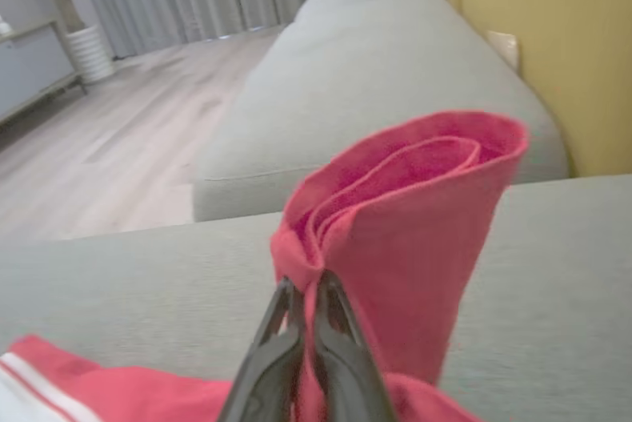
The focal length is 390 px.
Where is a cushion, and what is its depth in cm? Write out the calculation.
Position in the image: (388, 62)
Opposite edges: (224, 117), (522, 82)
Size in the image = sqrt((522 - 224)**2 + (117 - 82)**2) = 300 px
True size ~ 51.6 cm
Depth = focal length * true size / size in the image = 390 * 51.6 / 300 = 67.1 cm
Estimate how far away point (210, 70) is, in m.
2.60
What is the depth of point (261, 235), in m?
0.39
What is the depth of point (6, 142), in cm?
230.3
